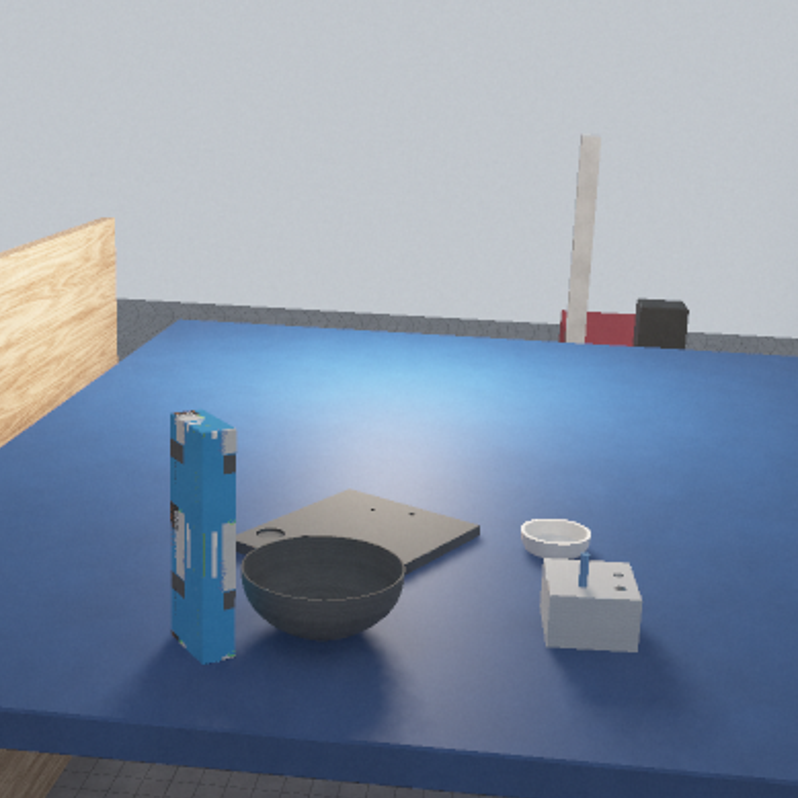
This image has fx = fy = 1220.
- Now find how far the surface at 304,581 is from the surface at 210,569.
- 132 mm
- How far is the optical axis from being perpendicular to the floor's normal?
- 15 deg
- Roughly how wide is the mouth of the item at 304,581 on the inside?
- 117 mm
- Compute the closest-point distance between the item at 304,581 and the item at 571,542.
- 173 mm
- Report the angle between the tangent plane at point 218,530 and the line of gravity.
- 0 deg
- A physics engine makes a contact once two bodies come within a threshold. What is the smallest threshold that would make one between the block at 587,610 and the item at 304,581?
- 106 mm
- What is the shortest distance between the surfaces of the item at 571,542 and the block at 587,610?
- 92 mm
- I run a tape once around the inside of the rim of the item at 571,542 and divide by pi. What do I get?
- 56 mm
